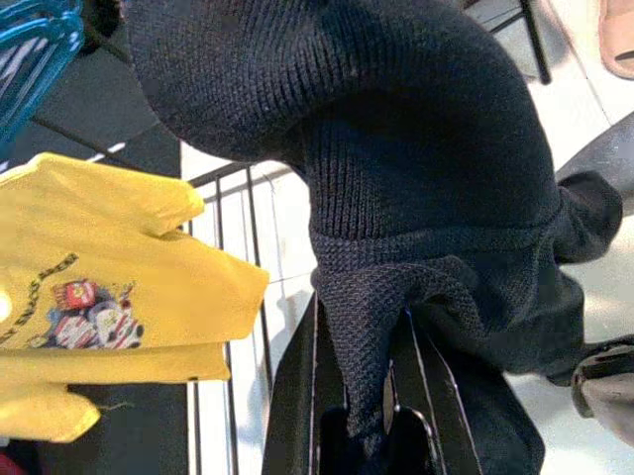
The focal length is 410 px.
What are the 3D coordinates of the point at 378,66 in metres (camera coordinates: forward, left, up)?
(0.062, -0.009, 0.026)

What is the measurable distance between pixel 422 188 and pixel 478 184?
0.047 feet

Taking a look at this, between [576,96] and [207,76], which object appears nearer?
[207,76]

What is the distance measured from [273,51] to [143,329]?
1.561 feet

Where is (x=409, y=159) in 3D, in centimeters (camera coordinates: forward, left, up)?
(7.6, -1.7, 1.4)

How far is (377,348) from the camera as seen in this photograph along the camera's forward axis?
7.0 centimetres

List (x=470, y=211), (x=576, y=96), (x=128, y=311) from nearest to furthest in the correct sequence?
(x=470, y=211)
(x=128, y=311)
(x=576, y=96)

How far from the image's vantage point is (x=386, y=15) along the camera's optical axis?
0.200 feet

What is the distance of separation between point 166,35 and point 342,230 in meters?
0.04

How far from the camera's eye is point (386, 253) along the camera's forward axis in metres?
0.08

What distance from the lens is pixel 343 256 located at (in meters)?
0.08

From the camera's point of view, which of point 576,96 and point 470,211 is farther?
point 576,96

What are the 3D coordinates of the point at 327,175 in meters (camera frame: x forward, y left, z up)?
(0.072, -0.001, 0.011)

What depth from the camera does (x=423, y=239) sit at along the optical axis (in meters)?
0.08

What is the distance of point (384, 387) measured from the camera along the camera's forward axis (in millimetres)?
70

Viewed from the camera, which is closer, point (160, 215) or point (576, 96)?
point (160, 215)

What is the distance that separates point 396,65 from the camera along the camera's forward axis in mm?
63

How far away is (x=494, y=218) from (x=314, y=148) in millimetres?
47

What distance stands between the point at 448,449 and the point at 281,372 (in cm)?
3.0

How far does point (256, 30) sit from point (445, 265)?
56 millimetres

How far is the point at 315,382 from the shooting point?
0.222ft

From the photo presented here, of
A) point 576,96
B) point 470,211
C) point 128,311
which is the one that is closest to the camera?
point 470,211

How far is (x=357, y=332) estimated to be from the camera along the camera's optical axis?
7.0 cm
